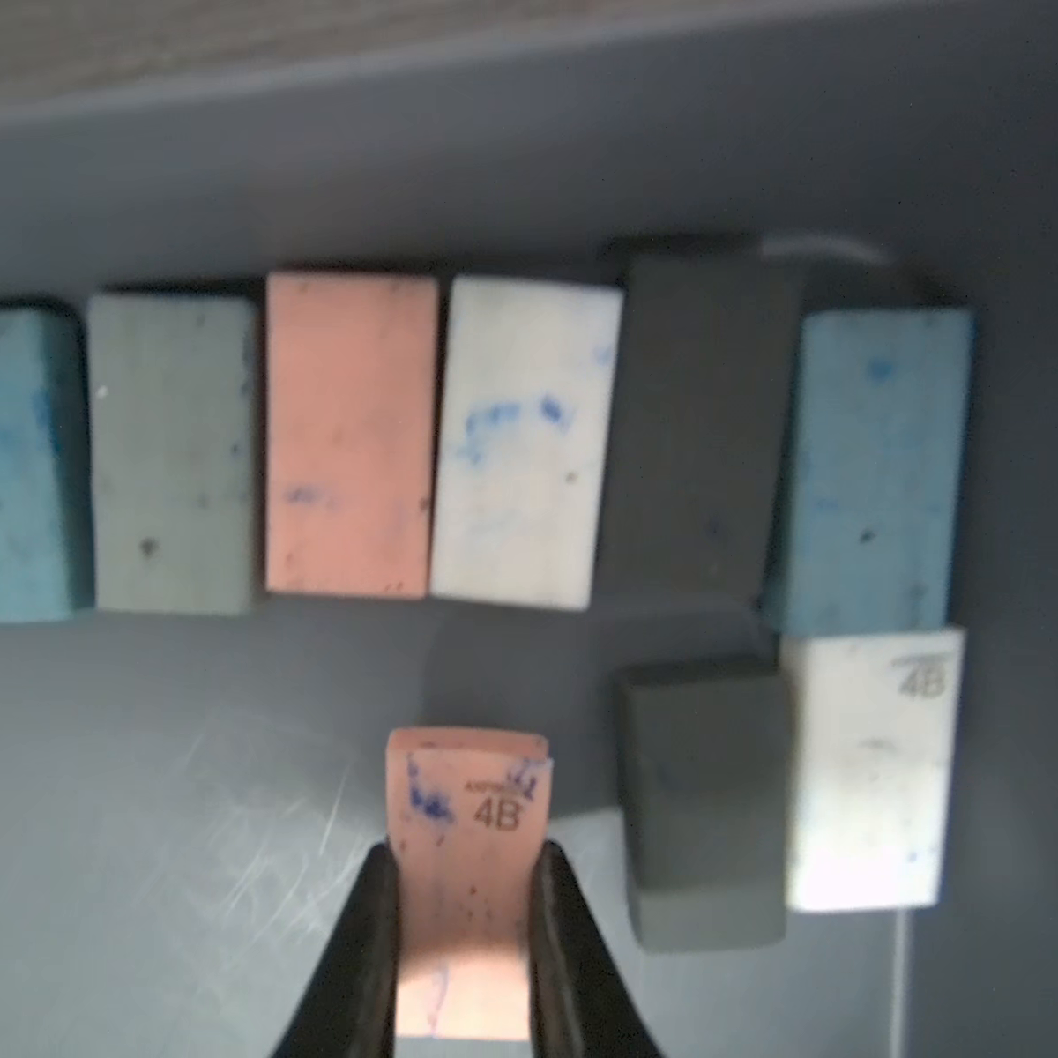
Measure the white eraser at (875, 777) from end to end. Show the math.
Real span ≈ 4.4 cm
Edges: (872, 635), (878, 908)
Span in pixels = sqrt((878 - 872)^2 + (908 - 635)^2) = 273 px
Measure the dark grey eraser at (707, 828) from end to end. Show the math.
Real span ≈ 4.6 cm
Edges: (707, 662), (707, 950)
Span in pixels = 950 - 662 = 288 px
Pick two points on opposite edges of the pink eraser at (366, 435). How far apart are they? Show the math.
Real span ≈ 2.5 cm
Edges: (267, 432), (433, 438)
Span in pixels = sqrt((433 - 267)^2 + (438 - 432)^2) = 166 px
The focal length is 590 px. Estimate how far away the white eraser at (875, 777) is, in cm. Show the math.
Depth = focal length * real span / span in pixels = 590 * 4.4 / 273 = 9.5 cm
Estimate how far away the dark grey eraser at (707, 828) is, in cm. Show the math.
Depth = focal length * real span / span in pixels = 590 * 4.6 / 288 = 9.4 cm
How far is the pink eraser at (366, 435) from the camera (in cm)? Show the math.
Depth = focal length * real span / span in pixels = 590 * 2.5 / 166 = 8.9 cm
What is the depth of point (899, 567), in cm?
9.0
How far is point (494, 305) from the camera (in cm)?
8.5
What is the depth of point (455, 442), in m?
0.09
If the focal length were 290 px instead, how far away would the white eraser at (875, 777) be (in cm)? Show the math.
Depth = focal length * real span / span in pixels = 290 * 4.4 / 273 = 4.7 cm
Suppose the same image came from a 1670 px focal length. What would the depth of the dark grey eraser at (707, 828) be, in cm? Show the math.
Depth = focal length * real span / span in pixels = 1670 * 4.6 / 288 = 26.7 cm
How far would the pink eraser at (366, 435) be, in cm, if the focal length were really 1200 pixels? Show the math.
Depth = focal length * real span / span in pixels = 1200 * 2.5 / 166 = 18.1 cm
